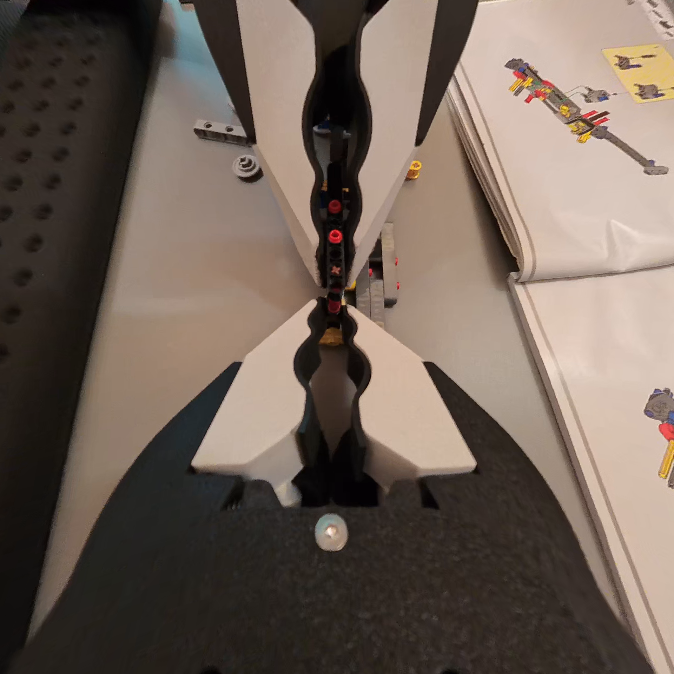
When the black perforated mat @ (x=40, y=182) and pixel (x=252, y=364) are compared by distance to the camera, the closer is pixel (x=252, y=364).
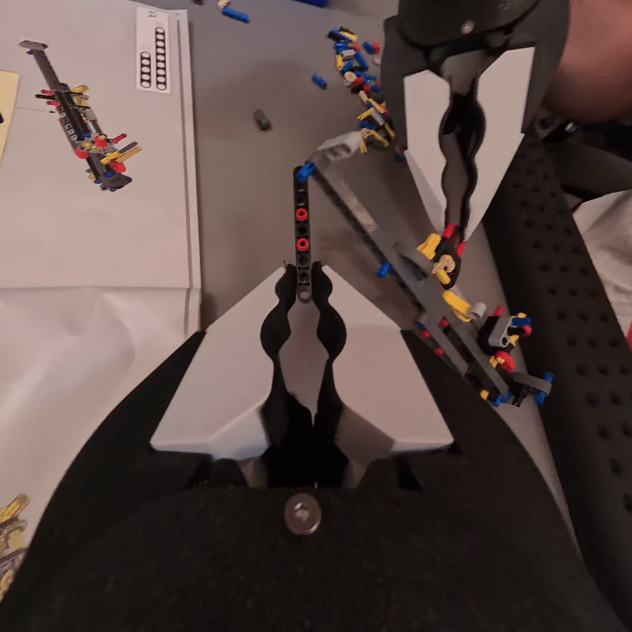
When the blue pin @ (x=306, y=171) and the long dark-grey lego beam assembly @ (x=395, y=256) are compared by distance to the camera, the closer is the blue pin.
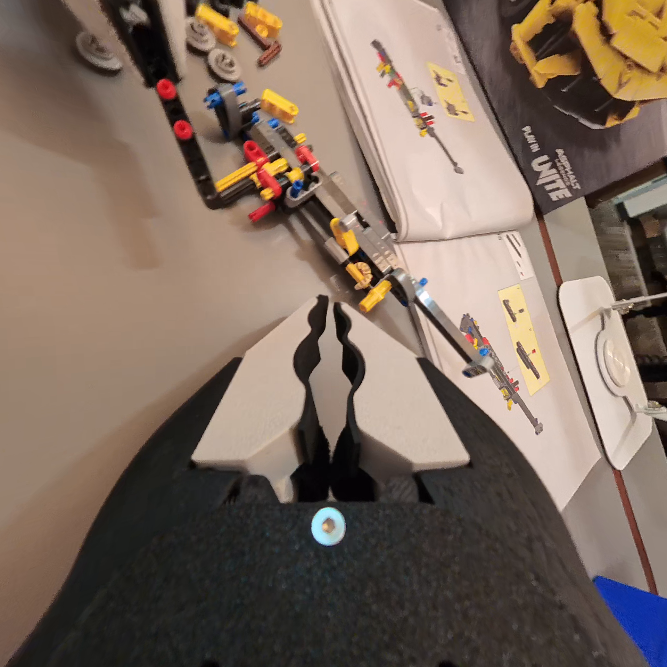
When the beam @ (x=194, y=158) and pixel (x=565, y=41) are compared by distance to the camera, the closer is the beam @ (x=194, y=158).
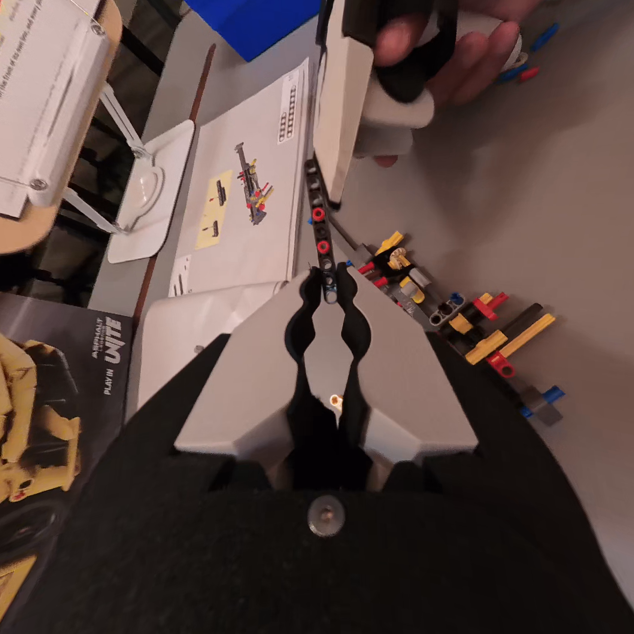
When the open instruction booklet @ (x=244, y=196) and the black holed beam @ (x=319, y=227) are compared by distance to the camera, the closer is the black holed beam.
